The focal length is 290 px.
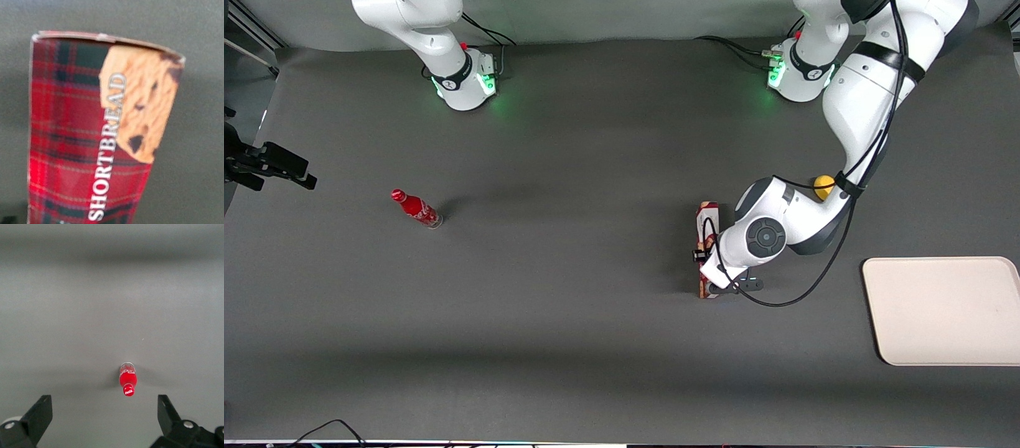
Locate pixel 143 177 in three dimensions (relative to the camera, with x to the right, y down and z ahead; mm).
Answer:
(11, 23, 104)

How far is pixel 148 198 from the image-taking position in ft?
0.594

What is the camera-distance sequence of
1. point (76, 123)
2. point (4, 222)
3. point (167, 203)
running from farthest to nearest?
point (167, 203), point (4, 222), point (76, 123)

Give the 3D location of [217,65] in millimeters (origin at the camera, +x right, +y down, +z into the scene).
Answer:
(56, -25, 167)

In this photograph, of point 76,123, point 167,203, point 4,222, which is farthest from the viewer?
point 167,203

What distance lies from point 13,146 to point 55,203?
0.241 ft

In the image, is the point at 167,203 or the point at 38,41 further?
the point at 167,203

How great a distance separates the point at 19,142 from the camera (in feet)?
0.523

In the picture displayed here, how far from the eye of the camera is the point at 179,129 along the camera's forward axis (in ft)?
0.567

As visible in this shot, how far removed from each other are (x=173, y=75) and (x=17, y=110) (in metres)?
0.092

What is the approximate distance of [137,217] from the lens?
0.184 metres

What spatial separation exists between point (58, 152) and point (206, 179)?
4.82 inches

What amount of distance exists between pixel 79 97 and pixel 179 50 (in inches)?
3.58

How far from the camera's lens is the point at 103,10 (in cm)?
14.9

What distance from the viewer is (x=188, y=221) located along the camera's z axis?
19.0 cm

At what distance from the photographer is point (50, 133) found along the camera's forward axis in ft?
0.304

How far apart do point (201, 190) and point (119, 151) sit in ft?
0.369

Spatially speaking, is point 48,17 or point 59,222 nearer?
point 59,222

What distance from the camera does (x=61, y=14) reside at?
0.146 meters

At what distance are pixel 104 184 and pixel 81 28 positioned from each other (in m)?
0.086

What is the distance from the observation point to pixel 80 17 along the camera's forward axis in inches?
5.84

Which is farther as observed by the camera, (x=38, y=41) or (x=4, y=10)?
(x=4, y=10)

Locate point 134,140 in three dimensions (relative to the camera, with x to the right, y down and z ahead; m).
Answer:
(0.007, 0.009, 0.094)
